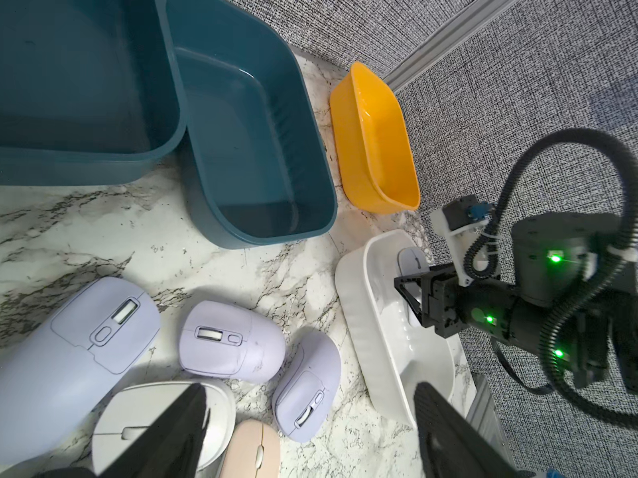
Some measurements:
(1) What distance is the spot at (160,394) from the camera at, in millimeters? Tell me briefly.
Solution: Relative to the camera, the spot at (160,394) sits at a depth of 190mm.
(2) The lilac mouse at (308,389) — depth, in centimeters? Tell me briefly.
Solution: The distance between the lens and the lilac mouse at (308,389) is 26.2cm.
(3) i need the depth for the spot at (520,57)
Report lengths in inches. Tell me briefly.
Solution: The spot at (520,57) has a depth from the camera of 21.4in.
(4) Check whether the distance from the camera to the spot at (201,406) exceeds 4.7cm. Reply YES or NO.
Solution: YES
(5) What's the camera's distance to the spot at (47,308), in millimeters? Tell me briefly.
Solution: The camera sees the spot at (47,308) at a depth of 168mm.
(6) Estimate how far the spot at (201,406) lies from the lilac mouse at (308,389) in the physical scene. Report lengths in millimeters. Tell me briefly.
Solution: The estimated distance from the spot at (201,406) to the lilac mouse at (308,389) is 196mm.
